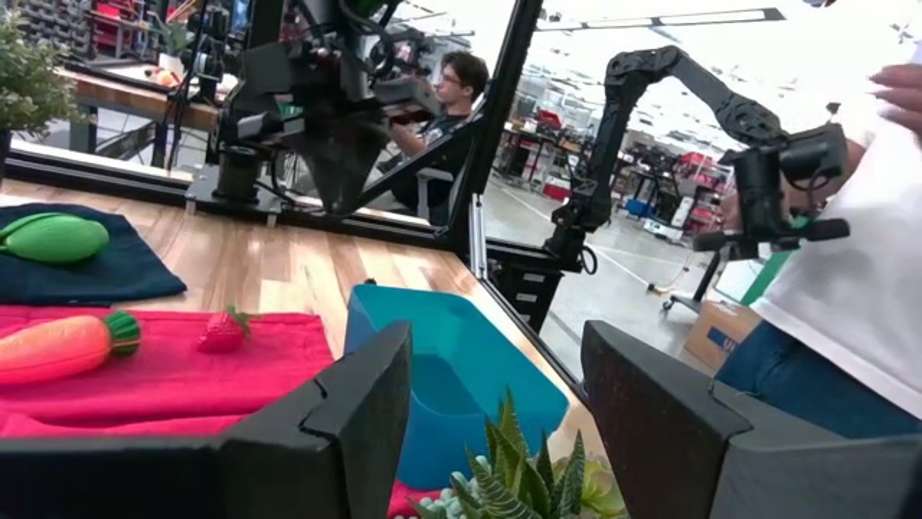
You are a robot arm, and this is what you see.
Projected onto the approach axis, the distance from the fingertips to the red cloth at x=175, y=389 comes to 17.9 centimeters.
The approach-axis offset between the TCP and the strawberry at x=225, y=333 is 24.8 centimeters.
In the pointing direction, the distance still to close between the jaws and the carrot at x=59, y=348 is 16.7 centimeters.
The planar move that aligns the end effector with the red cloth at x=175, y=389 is 21.4 centimeters left and 14.0 centimeters down.
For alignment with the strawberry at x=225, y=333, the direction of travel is left.
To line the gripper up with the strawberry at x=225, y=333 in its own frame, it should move 21.0 centimeters left and 13.2 centimeters down.
